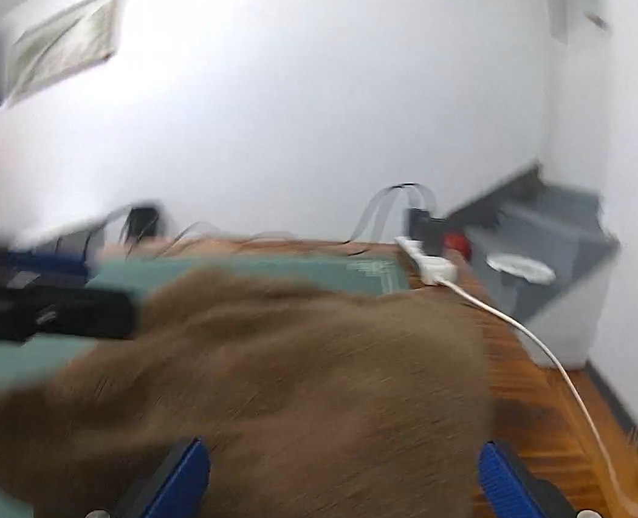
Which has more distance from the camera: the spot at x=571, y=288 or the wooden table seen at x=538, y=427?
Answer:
The spot at x=571, y=288
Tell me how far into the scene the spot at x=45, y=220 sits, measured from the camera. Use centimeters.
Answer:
226.0cm
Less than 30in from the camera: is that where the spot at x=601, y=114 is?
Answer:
No
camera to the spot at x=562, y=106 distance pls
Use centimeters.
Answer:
153.3cm
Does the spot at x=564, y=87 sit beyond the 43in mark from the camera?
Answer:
Yes
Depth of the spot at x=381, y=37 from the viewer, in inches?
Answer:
67.1in
